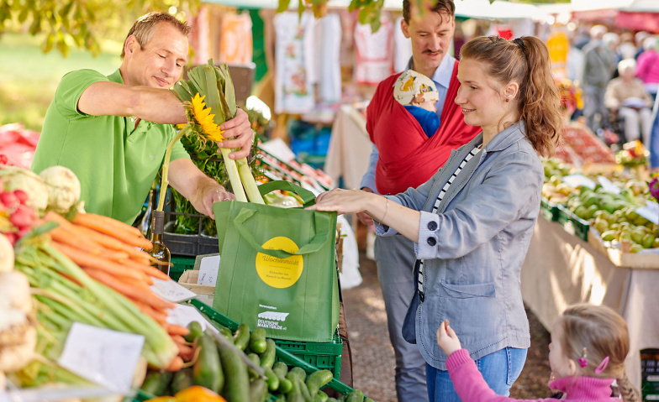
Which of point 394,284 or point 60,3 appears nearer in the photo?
point 394,284

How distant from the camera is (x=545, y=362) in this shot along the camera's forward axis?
4.14 metres

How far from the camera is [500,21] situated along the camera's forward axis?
8.52 meters

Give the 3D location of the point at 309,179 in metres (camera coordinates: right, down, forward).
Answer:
(-0.13, -0.14, 3.98)

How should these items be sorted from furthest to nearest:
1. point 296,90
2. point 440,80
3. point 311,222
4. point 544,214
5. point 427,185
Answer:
point 296,90 → point 544,214 → point 440,80 → point 427,185 → point 311,222

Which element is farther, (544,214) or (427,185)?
(544,214)

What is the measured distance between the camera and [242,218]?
1.78m

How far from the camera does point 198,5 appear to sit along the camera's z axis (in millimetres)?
5309

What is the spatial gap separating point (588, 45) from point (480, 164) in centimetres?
1170

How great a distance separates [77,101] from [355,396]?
1.33 meters

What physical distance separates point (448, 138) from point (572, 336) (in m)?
1.36

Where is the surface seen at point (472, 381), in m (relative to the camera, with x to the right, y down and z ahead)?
(0.39, 0.49, 1.64)

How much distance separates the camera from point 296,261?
1795mm

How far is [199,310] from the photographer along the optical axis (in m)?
1.80

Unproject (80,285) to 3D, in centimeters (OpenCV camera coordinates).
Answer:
(-55, 19, 132)

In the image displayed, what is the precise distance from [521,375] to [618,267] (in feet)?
3.72

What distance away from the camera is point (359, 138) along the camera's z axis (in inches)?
260

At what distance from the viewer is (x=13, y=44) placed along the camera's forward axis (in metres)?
18.3

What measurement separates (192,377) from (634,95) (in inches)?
471

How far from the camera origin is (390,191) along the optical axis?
2914 millimetres

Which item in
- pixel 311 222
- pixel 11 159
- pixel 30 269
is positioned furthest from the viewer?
pixel 11 159

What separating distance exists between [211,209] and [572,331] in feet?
4.41

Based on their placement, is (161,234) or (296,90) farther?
(296,90)
